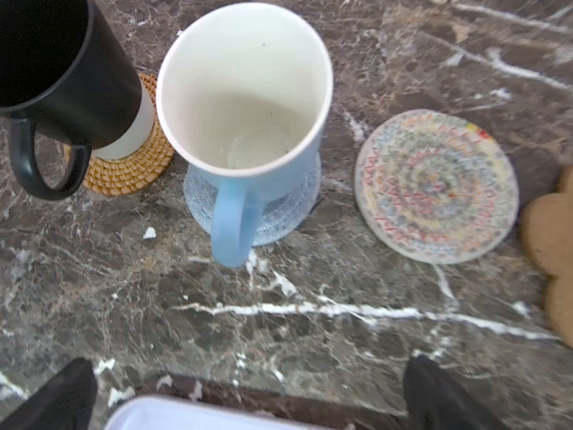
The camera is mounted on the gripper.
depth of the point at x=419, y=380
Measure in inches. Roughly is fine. 4 in
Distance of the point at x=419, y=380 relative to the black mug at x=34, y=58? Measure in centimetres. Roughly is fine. 28 cm
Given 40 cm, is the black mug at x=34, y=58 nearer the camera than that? yes
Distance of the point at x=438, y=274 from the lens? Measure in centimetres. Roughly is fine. 23 cm
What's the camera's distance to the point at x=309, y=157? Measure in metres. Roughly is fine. 0.16 m
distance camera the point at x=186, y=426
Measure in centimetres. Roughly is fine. 22 cm
